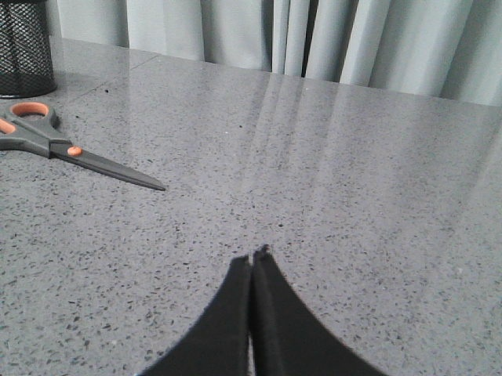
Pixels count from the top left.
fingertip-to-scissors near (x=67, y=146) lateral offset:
147 mm to the left
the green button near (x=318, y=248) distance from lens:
Green button not found
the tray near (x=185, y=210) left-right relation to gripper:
Tray not found
